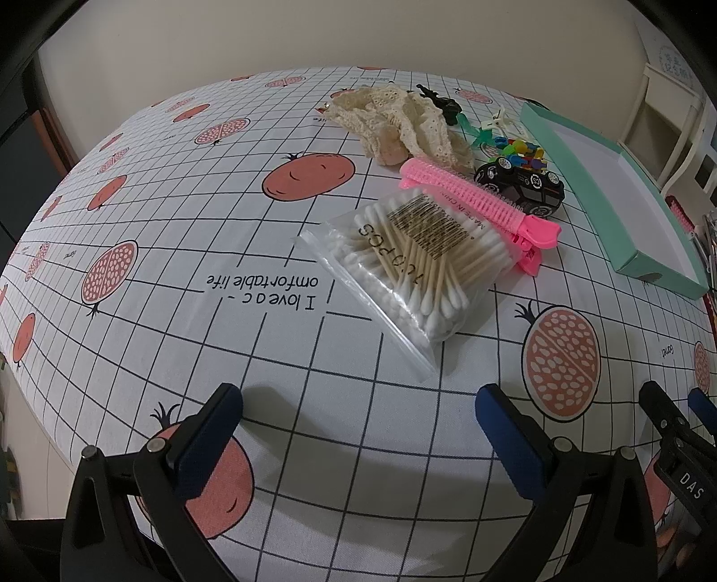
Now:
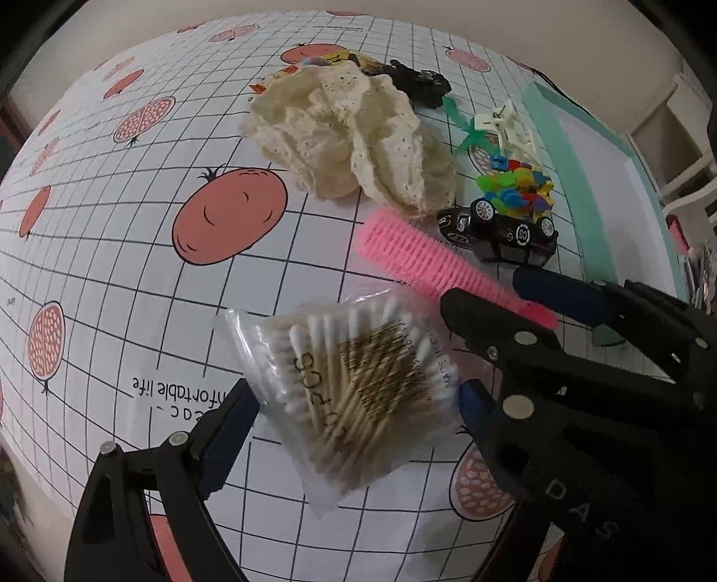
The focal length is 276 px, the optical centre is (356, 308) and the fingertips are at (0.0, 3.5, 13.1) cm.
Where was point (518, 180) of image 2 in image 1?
[516, 148]
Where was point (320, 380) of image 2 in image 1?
[382, 239]
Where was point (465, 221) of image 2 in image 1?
[493, 171]
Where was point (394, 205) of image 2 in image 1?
[432, 161]
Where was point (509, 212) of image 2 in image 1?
[520, 166]
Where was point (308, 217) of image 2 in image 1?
[372, 177]
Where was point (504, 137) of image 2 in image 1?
[504, 131]
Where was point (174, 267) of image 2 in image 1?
[264, 203]
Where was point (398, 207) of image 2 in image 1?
[434, 162]
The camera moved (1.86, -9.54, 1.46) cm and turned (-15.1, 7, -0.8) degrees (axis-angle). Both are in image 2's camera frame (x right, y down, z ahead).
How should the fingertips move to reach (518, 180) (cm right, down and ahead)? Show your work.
Match in image 1: (516, 148)
Lens distortion: too large to triangulate
Depth ≈ 13.4 cm
Right of the camera ≈ 9.9 cm
Down from the camera ≈ -7.8 cm
Offset = (right, down, depth) - fingertips = (9.9, -7.8, 13.4) - (0.0, 3.5, 13.1) = (9.9, -11.3, 0.3) cm
Between the fingers? no
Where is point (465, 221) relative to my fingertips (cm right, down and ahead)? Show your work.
Match in image 1: (493, 171)
Lens distortion: too large to triangulate
Depth ≈ 13.3 cm
Right of the camera ≈ 5.8 cm
Down from the camera ≈ -4.6 cm
Offset = (right, down, depth) - fingertips = (5.8, -4.6, 13.3) - (0.0, 3.5, 13.1) = (5.8, -8.1, 0.2) cm
Between the fingers? no
